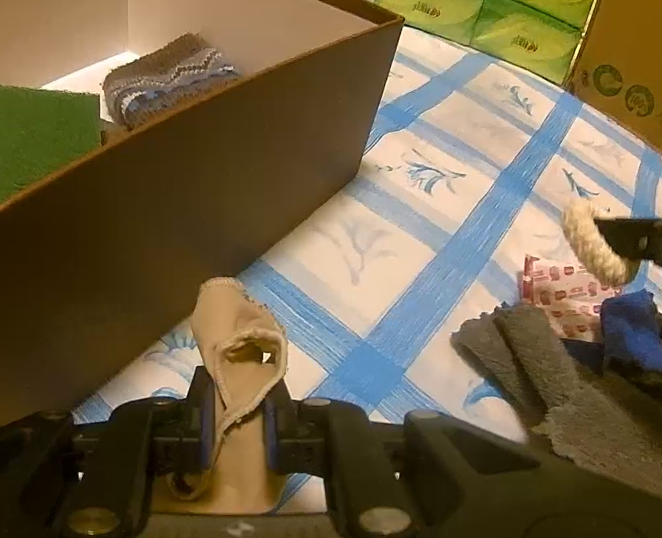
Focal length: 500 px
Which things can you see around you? I can see a brown box with a green item and a folded patterned cloth inside, a beige cloth, grey and blue cloths, a red-and-white packet, green packs, a cardboard box and a blue-and-white tablecloth.
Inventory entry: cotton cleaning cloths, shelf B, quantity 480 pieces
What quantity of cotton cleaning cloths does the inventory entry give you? 480 pieces
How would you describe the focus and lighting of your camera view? Fairly well lit, slightly soft and grainy
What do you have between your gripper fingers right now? I am holding a piece of beige fabric with a stitched edge.
I'd like to know which is nearer the camera: the red-white packet near (561, 295) or the beige cloth near (238, 348). Use a full sentence. When the red-white packet near (561, 295) and the beige cloth near (238, 348) are compared by distance to the camera, the closer is the beige cloth.
camera to the blue cloth near (638, 335) distance pls
Use a full sentence. The image puts the blue cloth near (638, 335) at a depth of 9.5 inches.
Out of the point at (421, 141) and the brown box near (95, 262), which one is the farther away? Use a full sentence. Measured from the camera, the farther of the point at (421, 141) and the brown box near (95, 262) is the point at (421, 141).
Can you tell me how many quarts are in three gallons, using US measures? 12 quarts
